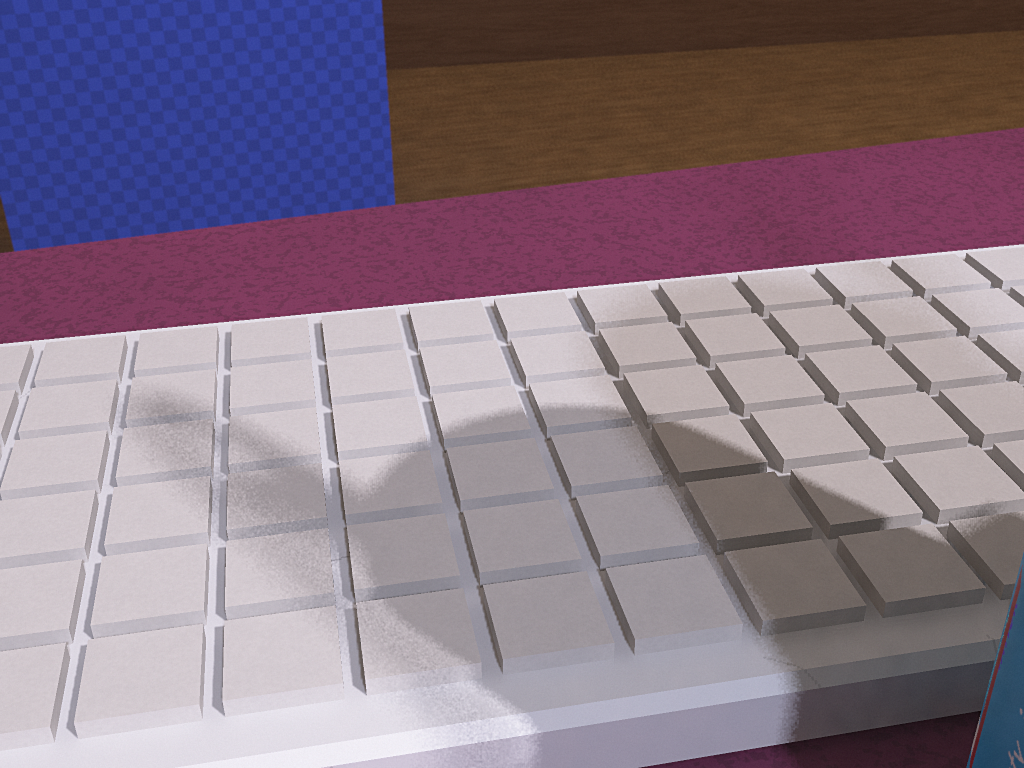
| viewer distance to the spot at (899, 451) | 207 mm. |
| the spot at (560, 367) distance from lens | 231 mm. |
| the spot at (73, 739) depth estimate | 154 mm. |
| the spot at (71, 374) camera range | 231 mm. |
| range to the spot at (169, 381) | 229 mm. |
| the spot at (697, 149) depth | 2711 mm. |
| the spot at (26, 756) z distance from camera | 151 mm. |
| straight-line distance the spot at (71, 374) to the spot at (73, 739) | 97 mm. |
